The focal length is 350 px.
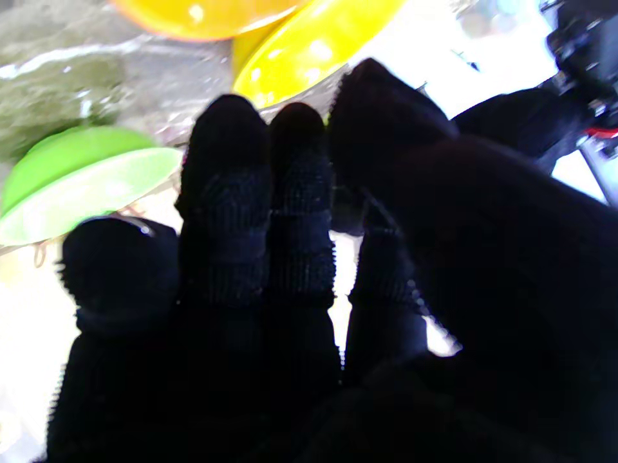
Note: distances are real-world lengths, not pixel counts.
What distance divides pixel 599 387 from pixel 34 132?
0.984 feet

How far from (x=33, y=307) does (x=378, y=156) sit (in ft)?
1.82

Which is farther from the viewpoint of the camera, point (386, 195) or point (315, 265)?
point (315, 265)

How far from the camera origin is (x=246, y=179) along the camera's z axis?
83mm

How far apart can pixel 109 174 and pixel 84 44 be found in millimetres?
135

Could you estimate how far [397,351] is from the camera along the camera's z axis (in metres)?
0.10

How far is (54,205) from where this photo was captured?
268mm

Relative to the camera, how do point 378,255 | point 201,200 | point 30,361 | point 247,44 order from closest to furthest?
point 201,200 → point 378,255 → point 247,44 → point 30,361

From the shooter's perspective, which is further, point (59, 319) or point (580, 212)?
point (59, 319)

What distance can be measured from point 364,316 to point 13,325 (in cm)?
52.2

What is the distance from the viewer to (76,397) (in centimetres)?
7.5

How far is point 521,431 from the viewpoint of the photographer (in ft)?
0.17

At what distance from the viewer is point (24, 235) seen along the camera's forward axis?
0.840ft

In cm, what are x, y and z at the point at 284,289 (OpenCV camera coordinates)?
(-0.7, 1.6, 10.1)

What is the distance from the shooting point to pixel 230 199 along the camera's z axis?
0.270ft

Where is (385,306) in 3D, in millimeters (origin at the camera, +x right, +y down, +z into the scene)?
(22, 22, 109)

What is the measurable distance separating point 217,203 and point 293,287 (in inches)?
1.35

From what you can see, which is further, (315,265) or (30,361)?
(30,361)

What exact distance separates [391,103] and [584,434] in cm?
6.5

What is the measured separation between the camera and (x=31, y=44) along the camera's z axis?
0.510 ft

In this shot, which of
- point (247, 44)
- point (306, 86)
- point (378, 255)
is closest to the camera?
point (378, 255)

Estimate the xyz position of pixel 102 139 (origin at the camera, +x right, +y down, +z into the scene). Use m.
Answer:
(-0.145, -0.064, 0.230)

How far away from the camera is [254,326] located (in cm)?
9.1
